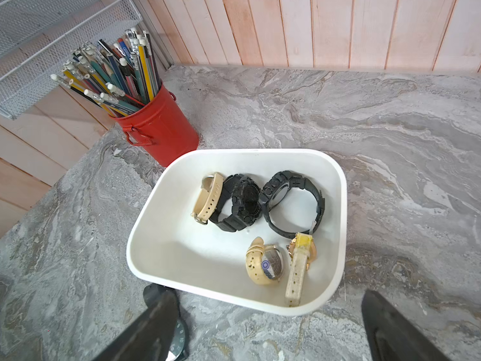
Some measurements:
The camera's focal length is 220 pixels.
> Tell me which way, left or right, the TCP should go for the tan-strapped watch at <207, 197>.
Left, that's it.
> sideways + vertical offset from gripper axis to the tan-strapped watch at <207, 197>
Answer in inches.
You'd move 3.7 inches left and 2.7 inches down.
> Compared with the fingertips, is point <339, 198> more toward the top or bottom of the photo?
Point <339, 198> is nearer the top of the photo than the fingertips.
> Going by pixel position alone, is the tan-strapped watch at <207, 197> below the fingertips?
No.
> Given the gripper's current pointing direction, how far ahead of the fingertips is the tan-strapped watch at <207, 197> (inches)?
7.9 inches or so.
